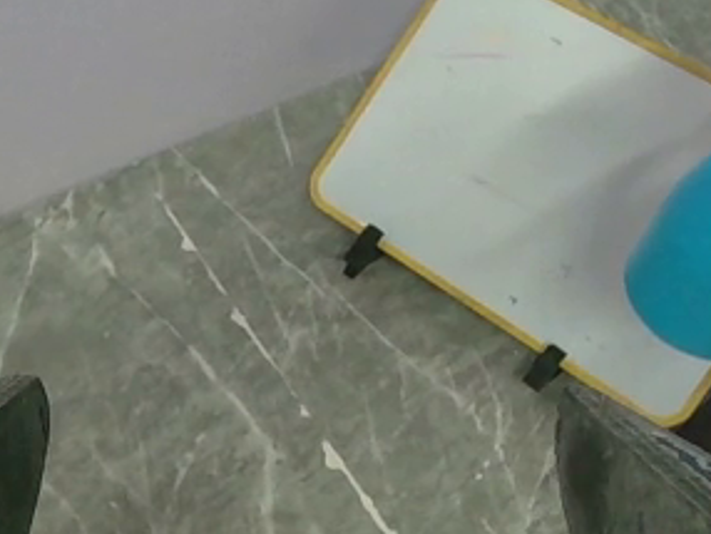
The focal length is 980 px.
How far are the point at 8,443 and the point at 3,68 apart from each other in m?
0.526

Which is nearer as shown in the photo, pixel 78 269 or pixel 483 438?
pixel 483 438

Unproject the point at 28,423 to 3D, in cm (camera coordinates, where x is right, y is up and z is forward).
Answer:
(-5.0, -2.4, 14.6)

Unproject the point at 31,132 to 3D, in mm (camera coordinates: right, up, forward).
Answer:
(-224, 92, 661)

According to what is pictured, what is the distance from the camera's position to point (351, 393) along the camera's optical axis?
25.07 inches

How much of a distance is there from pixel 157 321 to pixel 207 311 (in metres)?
0.034

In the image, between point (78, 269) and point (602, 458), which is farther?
point (78, 269)

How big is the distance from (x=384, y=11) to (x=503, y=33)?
135mm

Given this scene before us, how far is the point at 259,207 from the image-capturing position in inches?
28.44

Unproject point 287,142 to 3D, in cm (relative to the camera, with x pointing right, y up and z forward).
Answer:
(-5.4, 9.7, 76.4)

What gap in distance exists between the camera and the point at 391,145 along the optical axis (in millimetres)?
686

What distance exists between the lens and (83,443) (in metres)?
0.599

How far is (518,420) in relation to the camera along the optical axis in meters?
0.635

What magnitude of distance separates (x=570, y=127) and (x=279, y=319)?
0.234 m

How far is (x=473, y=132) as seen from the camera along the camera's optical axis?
67.3cm

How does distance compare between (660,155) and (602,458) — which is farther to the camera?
(660,155)

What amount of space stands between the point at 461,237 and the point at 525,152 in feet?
0.234

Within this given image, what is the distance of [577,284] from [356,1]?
0.926ft

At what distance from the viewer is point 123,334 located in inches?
25.55

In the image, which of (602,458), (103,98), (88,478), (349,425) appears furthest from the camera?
(103,98)

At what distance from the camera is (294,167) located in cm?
74.9

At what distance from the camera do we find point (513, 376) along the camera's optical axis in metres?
0.655

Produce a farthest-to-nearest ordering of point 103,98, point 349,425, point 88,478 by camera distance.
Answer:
point 103,98, point 349,425, point 88,478
